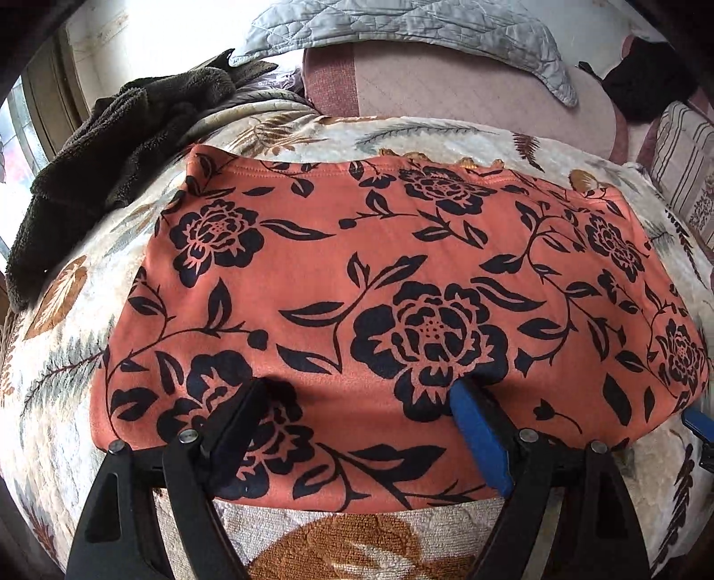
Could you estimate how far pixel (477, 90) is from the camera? Approximately 35.0cm.
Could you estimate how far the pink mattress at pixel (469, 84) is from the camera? Approximately 34.4cm.
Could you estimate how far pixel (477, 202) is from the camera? Approximately 17.3cm.
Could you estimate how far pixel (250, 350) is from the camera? Approximately 12.3cm.
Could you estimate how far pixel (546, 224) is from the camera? Approximately 15.8cm.
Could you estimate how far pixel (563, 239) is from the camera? Approximately 15.1cm.
